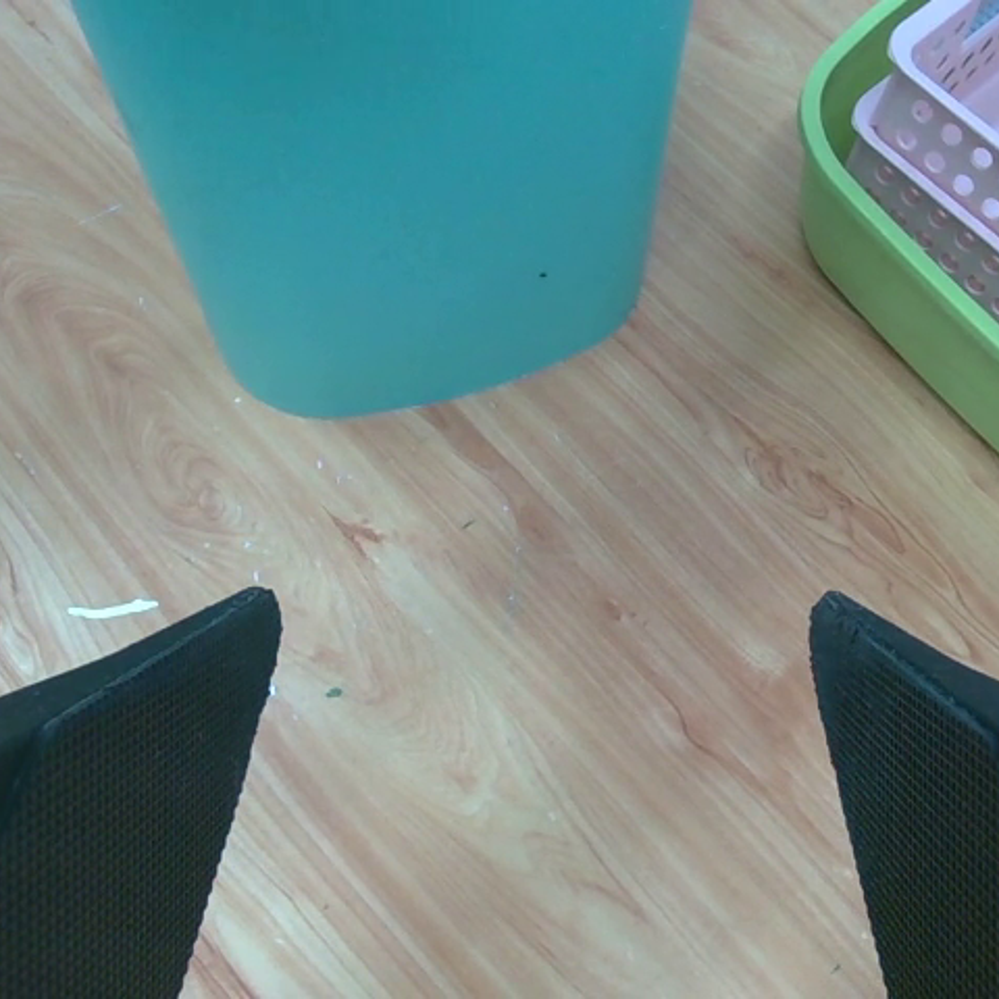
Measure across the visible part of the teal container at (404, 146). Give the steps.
Actual span ≈ 18.1 cm
Edges: (161, 209), (654, 209)
Apparent span = 654 − 161 = 493 px
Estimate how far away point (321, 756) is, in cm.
34.4
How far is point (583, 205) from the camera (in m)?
0.332
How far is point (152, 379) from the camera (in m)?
0.394
